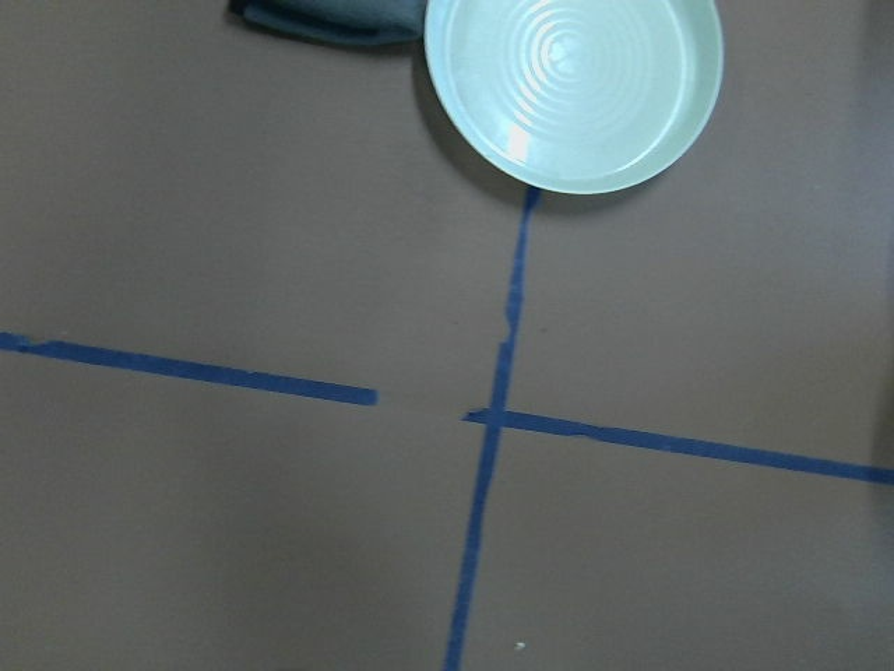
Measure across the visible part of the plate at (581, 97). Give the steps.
Actual size ≈ 17.8 cm
Edge pixels: (439, 97), (717, 97)
Apparent size = 717 − 439 = 278 px
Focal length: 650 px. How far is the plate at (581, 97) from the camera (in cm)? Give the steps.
Distance = focal length × actual size ÷ apparent size = 650 × 17.8 ÷ 278 = 41.6 cm
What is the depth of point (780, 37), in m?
0.432
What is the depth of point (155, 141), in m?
0.370
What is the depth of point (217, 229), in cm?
37.2
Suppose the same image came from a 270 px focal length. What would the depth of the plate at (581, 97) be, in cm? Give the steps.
Distance = focal length × actual size ÷ apparent size = 270 × 17.8 ÷ 278 = 17.3 cm
